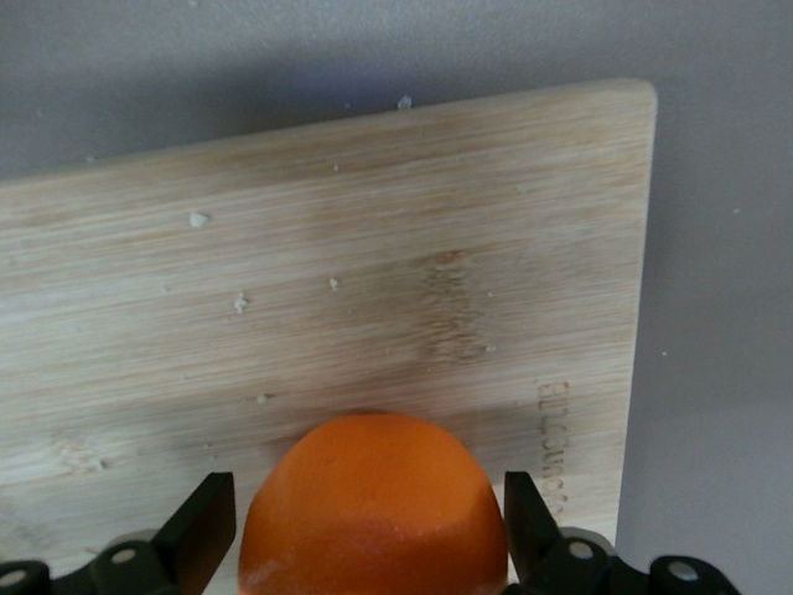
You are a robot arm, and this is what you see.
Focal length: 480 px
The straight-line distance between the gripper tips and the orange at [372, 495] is 0.051m.
